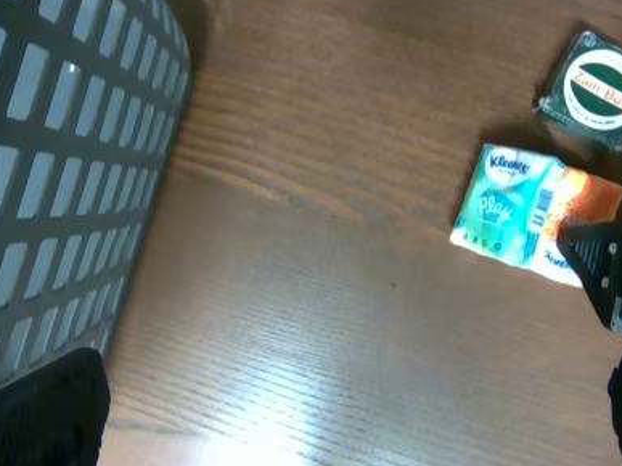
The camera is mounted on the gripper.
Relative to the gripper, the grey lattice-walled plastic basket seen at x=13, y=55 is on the left.
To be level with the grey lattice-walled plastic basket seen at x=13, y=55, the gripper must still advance 102 millimetres.
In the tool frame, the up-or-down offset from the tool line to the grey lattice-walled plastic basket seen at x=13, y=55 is 39 millimetres up.
